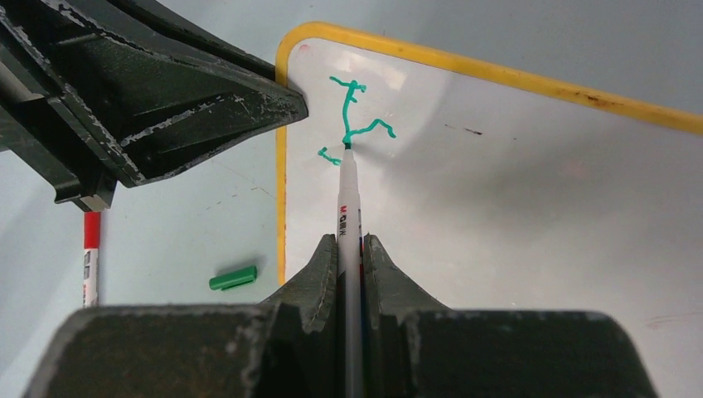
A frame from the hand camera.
depth from camera for point column 587, row 185
I need it in mm. Answer in a sentence.
Answer:
The distance between the lens and point column 587, row 185 is 157 mm.
What's the front-to-back distance from point column 259, row 116 to point column 601, row 22, relative to the camera? I need it in mm. Answer in a sentence.
Answer:
How much farther point column 601, row 22 is than point column 259, row 116 from the camera: 155 mm.
Where along the depth axis is point column 426, row 157, counting from the camera? I need it in mm. Answer in a sentence.
Answer:
The z-distance from the camera to point column 426, row 157 is 173 mm.
how far is point column 267, row 281 from point column 527, row 147 in real life
I need it in mm. Answer in a sentence.
Answer:
The segment joining point column 527, row 147 and point column 267, row 281 has a length of 238 mm.
